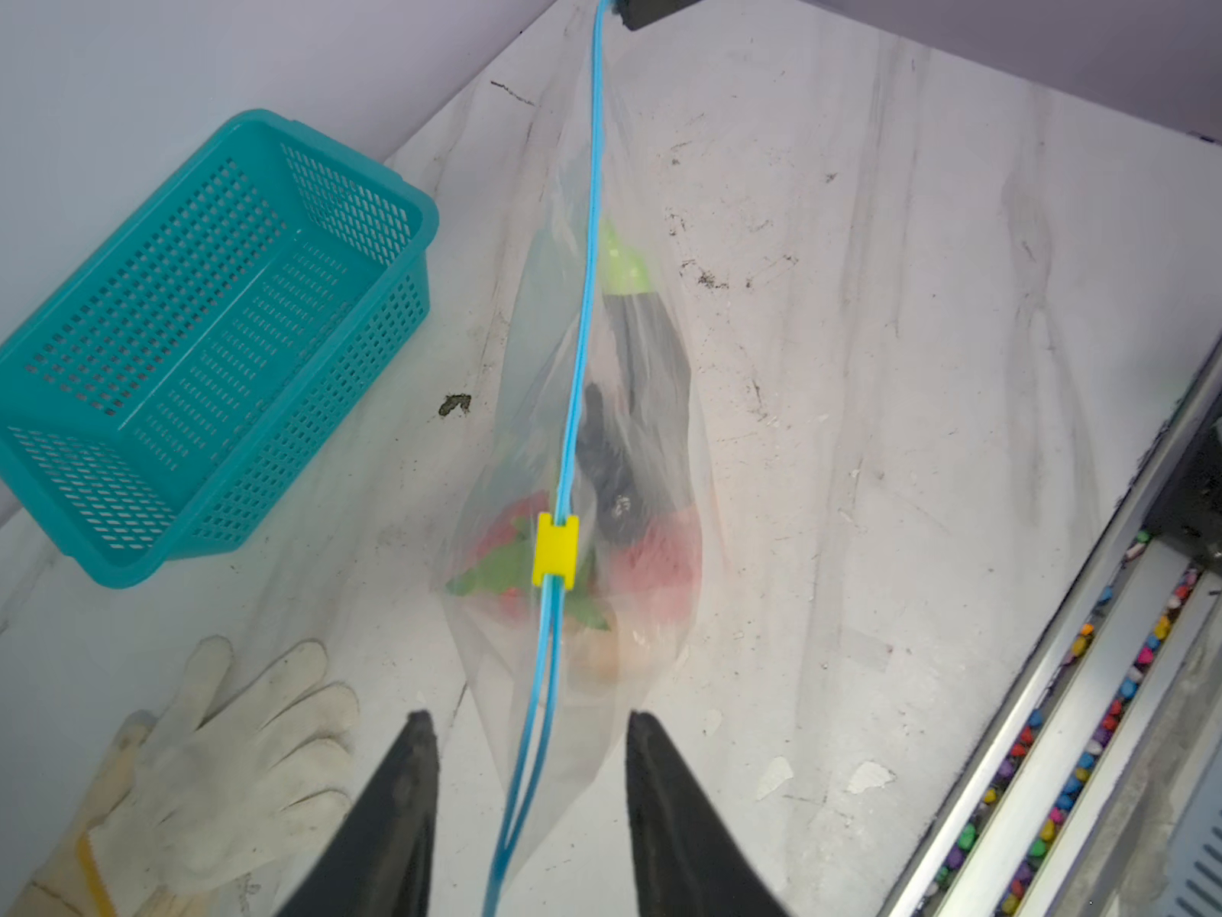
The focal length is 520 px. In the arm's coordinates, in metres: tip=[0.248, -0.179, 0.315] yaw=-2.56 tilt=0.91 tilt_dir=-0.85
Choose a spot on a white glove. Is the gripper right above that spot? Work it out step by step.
White glove: pixel (237, 797)
Where the gripper would land: (603, 717)
Offset right in the image ≈ -0.265 m
Offset up in the image ≈ -0.048 m
Image right, in the arm's axes = (cos(yaw), sin(yaw)) = (cos(-2.56), sin(-2.56)) = (-0.836, -0.549)
Image up, in the arm's axes = (-sin(yaw), cos(yaw)) = (0.549, -0.836)
Move = offset right · image right + offset up · image up = -0.265 · (-0.836, -0.549) + (-0.048) · (0.549, -0.836) = (0.195, 0.186) m
New position = tip + move = (0.248, -0.179) + (0.195, 0.186) = (0.443, 0.007) m
Distance to move = √(0.195² + 0.186²) = 0.269 m
Lined up (within 0.02 m)? 0.269 ≥ 0.02, so no
